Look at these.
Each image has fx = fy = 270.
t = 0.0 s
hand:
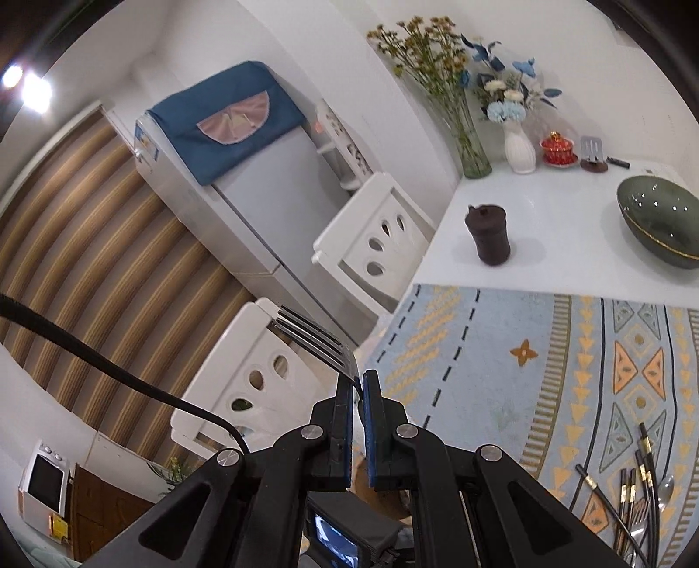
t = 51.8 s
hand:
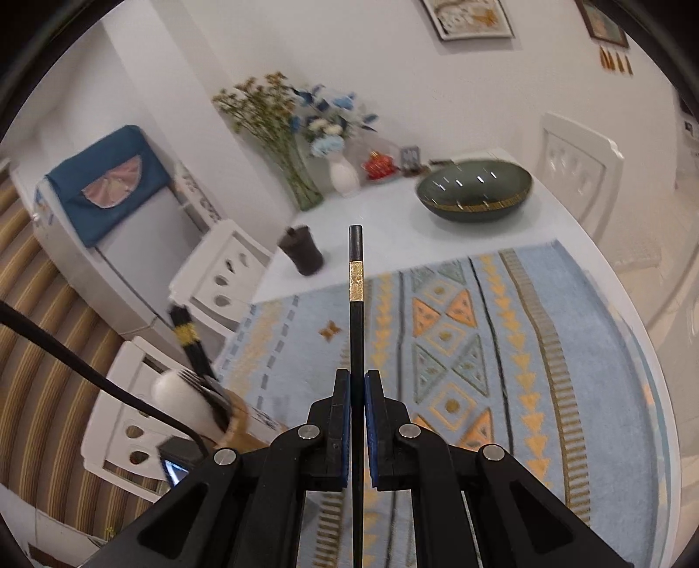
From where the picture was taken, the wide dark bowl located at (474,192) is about 52.2 centimeters away.
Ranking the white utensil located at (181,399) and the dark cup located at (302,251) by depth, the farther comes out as the dark cup.
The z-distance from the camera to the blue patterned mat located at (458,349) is 32.8 centimeters.
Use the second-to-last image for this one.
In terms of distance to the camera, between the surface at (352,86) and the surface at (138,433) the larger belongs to the surface at (138,433).
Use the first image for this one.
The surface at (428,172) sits 71.2 centimeters from the camera.
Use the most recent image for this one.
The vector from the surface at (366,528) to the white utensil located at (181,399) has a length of 24.9 centimeters.
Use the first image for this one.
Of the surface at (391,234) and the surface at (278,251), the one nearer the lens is the surface at (391,234).
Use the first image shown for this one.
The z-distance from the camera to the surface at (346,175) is 99.6 centimeters.
